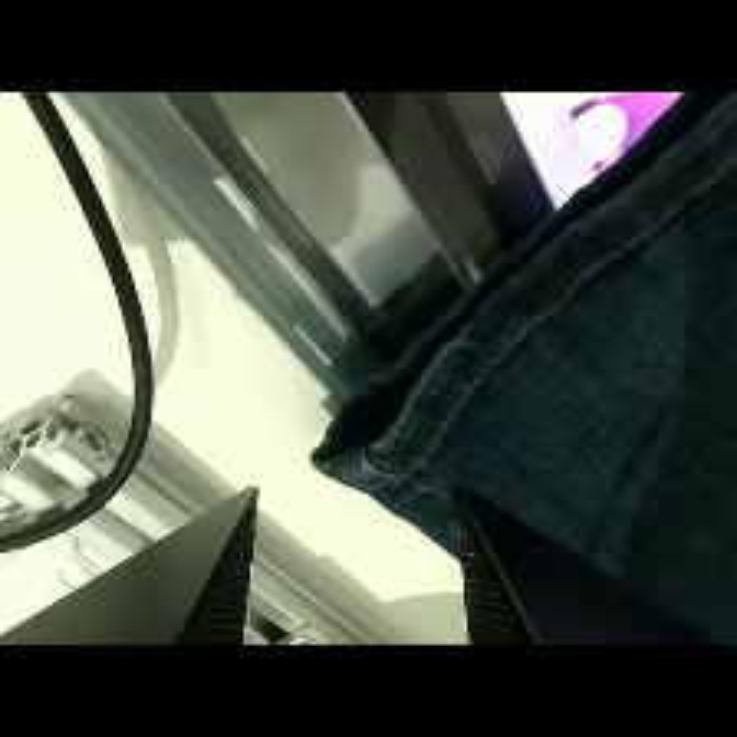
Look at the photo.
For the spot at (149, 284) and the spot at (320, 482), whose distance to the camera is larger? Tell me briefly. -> Probably the spot at (320, 482).
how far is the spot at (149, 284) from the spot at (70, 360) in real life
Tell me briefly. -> Straight line: 25 mm.
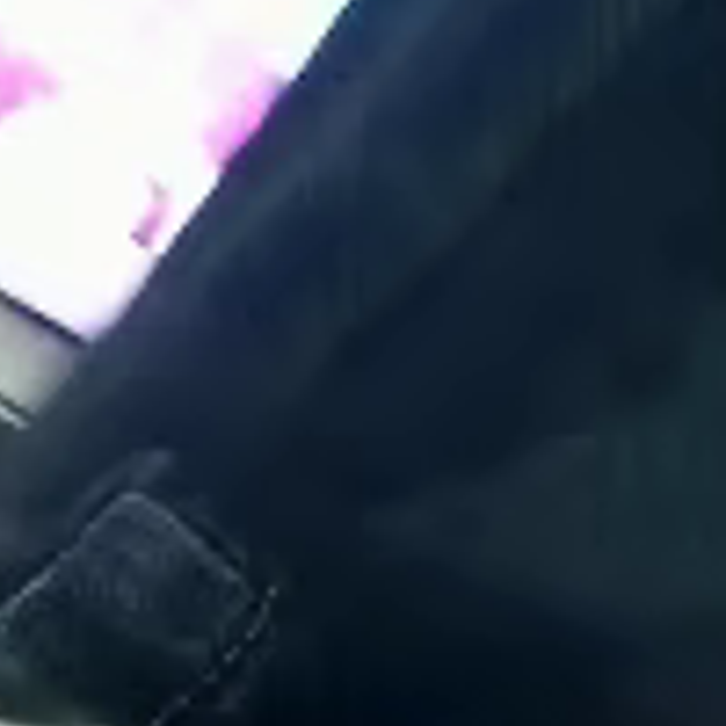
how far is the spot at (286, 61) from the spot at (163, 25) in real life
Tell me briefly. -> Straight line: 14 mm.
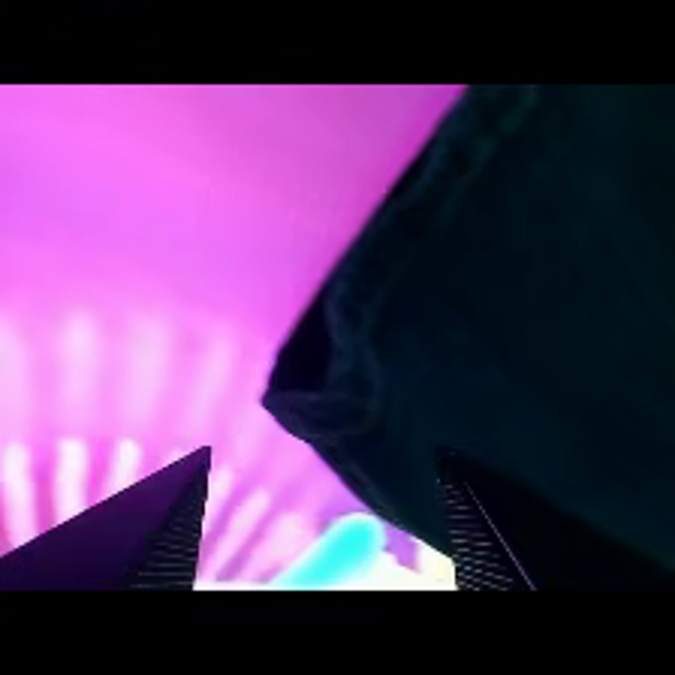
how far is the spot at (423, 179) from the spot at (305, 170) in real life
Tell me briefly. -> Straight line: 37 mm.
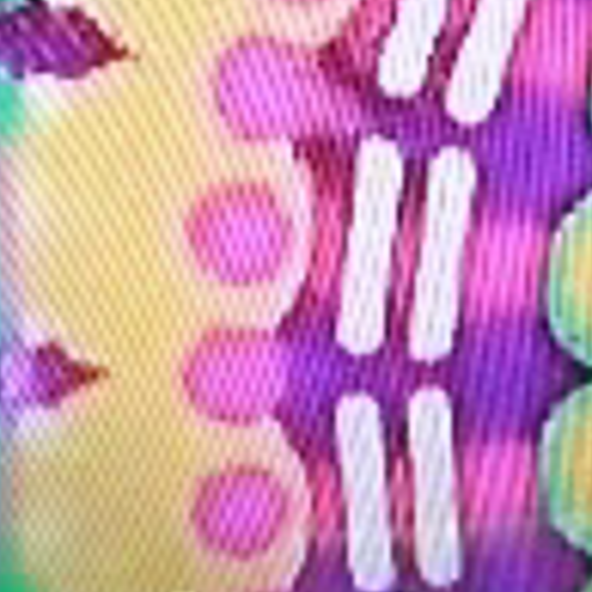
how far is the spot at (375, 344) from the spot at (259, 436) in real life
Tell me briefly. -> Straight line: 27 mm.
